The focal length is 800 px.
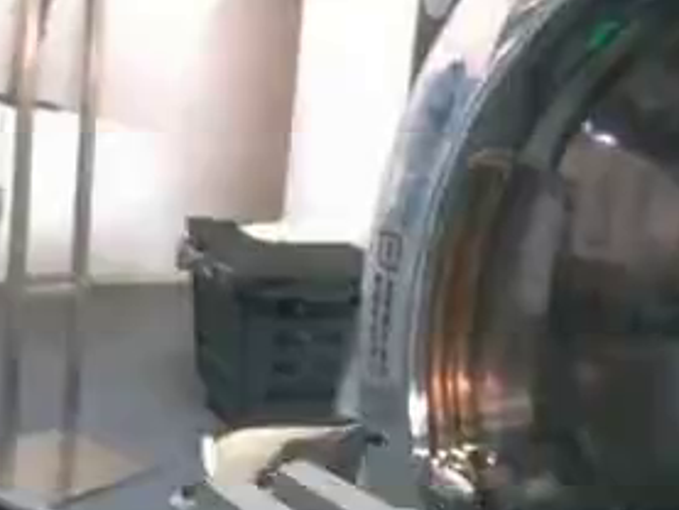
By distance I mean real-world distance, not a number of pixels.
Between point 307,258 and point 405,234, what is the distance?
140.9cm

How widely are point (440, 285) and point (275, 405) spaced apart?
1.43m

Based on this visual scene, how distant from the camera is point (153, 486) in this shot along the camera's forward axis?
5.120ft

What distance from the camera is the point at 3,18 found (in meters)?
1.46

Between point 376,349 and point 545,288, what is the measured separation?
10.4cm

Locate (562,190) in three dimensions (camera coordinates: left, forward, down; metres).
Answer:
(-0.125, 0.432, -0.036)

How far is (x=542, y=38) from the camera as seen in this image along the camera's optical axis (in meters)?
0.37

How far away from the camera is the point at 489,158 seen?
41.6 centimetres

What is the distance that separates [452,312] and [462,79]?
0.13 m

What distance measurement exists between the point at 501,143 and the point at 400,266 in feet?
0.29

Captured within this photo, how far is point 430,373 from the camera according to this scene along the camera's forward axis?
1.476ft

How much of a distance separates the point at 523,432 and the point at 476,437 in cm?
2.8

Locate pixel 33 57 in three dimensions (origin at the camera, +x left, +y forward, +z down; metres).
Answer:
(0.504, 1.479, -0.335)

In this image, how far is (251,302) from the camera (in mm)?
1744

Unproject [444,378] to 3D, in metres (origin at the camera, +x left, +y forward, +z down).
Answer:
(-0.061, 0.455, 0.070)

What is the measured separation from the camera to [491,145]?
16.24 inches

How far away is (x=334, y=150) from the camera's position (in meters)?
2.08

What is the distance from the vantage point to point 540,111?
1.334ft
